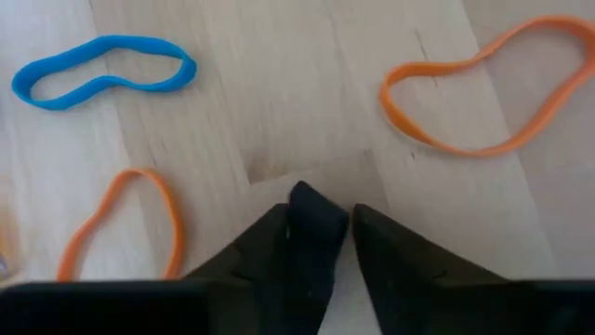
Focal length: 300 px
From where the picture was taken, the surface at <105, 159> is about 0.119 m away.
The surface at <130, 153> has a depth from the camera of 0.118 m.
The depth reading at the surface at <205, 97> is 0.114 m.
